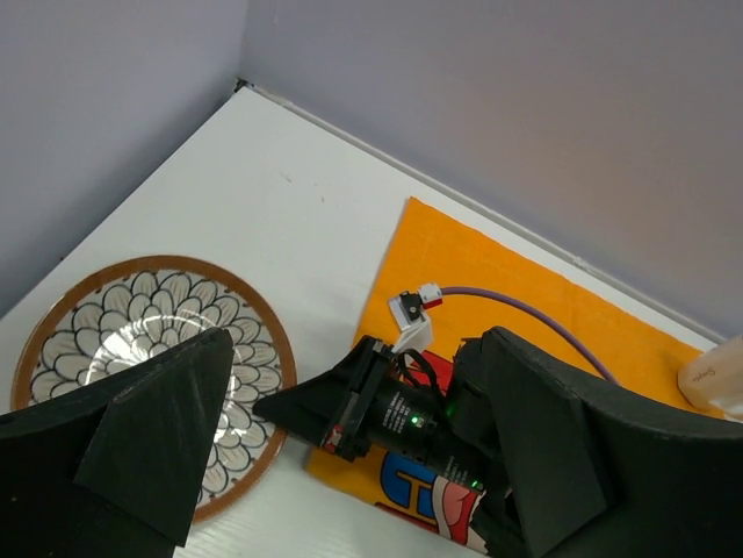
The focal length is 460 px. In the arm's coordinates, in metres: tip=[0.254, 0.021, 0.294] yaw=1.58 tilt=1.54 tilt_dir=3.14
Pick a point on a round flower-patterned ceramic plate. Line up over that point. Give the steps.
Round flower-patterned ceramic plate: at (135, 308)
Spot straight below the gripper: (236, 507)
Gap right in the picture ≈ -0.120 m
Gap up in the picture ≈ 0.156 m
Picture right, in the arm's axes = (cos(yaw), sin(yaw)) = (cos(1.58), sin(1.58)) = (-0.009, 1.000)
Picture up, in the arm's axes = (-sin(yaw), cos(yaw)) = (-1.000, -0.009)
Move = gap right · picture right + gap up · picture up = -0.120 · (-0.009, 1.000) + 0.156 · (-1.000, -0.009) = (-0.155, -0.121) m
Goal = tip + move = (0.254, 0.021) + (-0.155, -0.121) = (0.099, -0.100) m
Length of the move = √((-0.155)² + (-0.121)²) = 0.197 m
Already lined up (within 0.02 m)? 0.197 ≥ 0.02, so no
